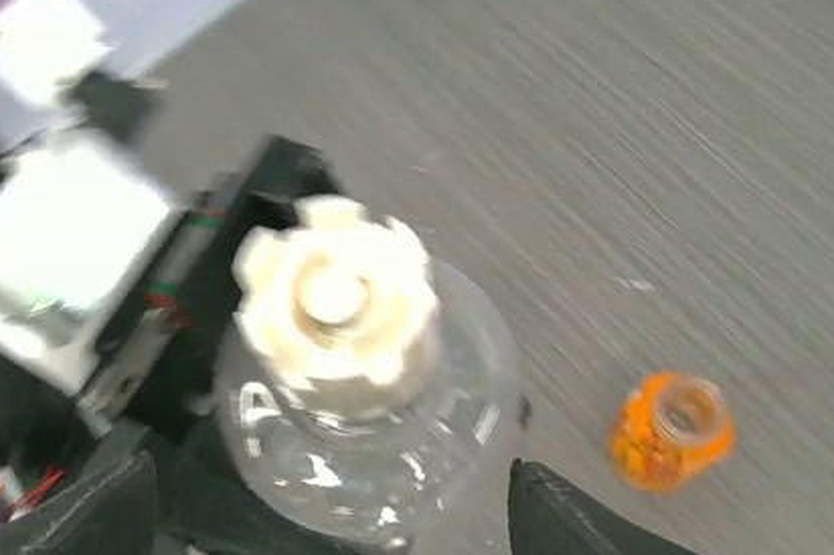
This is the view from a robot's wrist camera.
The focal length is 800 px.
Question: If a robot asked for the rightmost of the orange bottle at (673,432) and the cream-white cap at (335,314) picked the orange bottle at (673,432), did it make a mistake?
Answer: no

Question: For someone standing across from the camera and looking straight back at it, is the orange bottle at (673,432) to the right or left of the cream-white cap at (335,314)?
Answer: left

Question: Suppose you tipped the photo onto its side so its top edge faced right. Which of the cream-white cap at (335,314) or the orange bottle at (673,432) would sit nearer the right edge?
Answer: the cream-white cap

